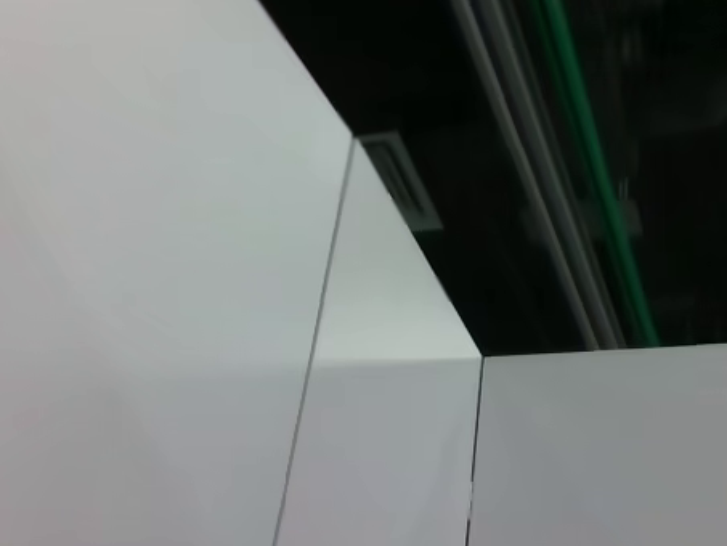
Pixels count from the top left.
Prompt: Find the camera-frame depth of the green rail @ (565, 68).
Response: 231.2 centimeters

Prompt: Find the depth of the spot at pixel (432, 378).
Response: 95.0 centimeters

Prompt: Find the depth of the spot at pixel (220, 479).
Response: 58.7 centimeters

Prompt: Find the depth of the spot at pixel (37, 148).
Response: 50.0 centimeters

